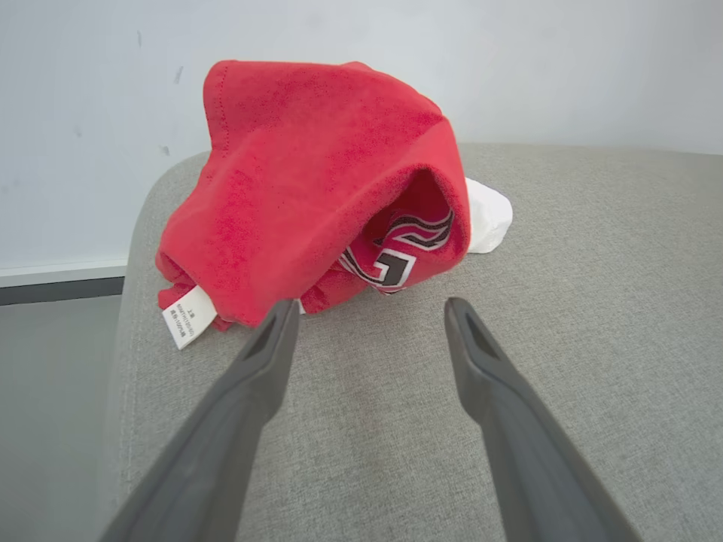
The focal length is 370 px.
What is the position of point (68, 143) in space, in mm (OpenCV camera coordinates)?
(-352, -154, 456)

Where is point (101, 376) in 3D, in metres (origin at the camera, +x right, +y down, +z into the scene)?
(-0.362, 0.146, 0.505)

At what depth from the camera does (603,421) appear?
0.504 ft

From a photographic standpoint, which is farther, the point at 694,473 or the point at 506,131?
the point at 506,131

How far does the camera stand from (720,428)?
15.1 cm

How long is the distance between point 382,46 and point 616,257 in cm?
37.1

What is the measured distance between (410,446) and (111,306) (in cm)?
60.0

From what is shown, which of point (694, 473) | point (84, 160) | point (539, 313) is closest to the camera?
point (694, 473)

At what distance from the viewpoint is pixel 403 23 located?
17.30 inches

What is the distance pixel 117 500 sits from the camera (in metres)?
0.14

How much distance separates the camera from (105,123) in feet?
1.48

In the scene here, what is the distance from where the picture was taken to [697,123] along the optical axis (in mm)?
618

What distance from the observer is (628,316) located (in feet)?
0.65

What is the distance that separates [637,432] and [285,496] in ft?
0.52

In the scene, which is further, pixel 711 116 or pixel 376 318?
pixel 711 116

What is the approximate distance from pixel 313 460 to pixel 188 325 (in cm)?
8.7

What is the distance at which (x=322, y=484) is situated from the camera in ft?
0.45

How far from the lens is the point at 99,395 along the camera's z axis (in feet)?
1.60

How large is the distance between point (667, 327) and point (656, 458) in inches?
3.35

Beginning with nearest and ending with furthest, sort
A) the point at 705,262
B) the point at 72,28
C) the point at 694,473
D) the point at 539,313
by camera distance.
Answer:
the point at 694,473
the point at 539,313
the point at 705,262
the point at 72,28

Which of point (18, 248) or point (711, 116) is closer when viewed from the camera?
point (18, 248)

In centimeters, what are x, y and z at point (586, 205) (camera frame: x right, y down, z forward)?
(17.8, -5.2, 27.8)

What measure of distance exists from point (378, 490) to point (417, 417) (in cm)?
3.4
